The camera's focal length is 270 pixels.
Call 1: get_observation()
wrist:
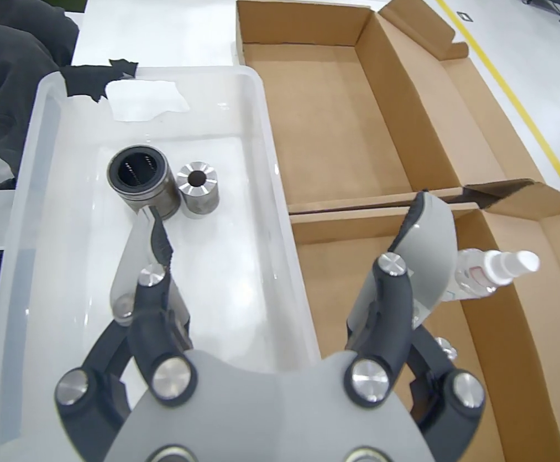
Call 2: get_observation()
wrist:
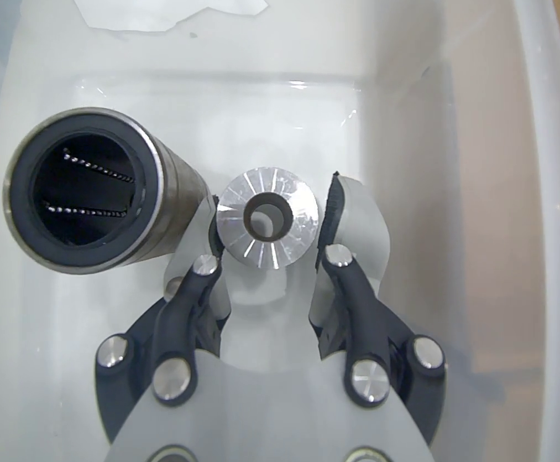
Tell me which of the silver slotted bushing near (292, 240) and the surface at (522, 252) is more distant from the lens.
the silver slotted bushing near (292, 240)
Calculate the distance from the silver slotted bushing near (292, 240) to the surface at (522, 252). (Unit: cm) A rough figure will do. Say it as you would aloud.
seven centimetres
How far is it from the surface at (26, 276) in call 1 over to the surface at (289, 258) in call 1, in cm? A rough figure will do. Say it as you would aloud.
eighteen centimetres
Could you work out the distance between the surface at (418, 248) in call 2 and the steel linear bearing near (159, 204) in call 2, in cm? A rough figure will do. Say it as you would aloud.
ten centimetres
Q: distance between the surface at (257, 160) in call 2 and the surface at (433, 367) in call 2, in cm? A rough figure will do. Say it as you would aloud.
twelve centimetres
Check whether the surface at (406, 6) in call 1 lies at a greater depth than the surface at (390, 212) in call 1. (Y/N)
Y
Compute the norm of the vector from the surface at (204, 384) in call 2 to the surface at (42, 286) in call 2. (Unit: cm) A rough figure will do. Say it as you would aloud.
fourteen centimetres
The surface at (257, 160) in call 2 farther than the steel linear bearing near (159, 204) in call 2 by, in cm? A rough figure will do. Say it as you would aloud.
seven centimetres
